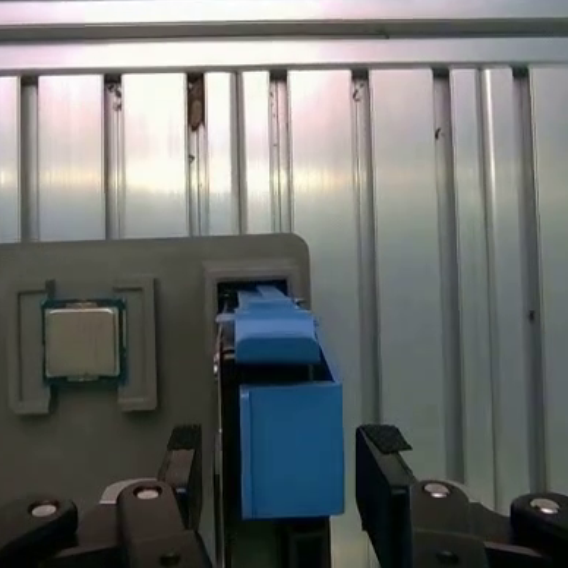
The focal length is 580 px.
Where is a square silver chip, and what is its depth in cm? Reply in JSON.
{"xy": [81, 333], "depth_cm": 25.3}
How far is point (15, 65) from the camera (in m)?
0.279
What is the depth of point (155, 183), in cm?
27.8
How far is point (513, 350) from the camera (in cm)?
27.9
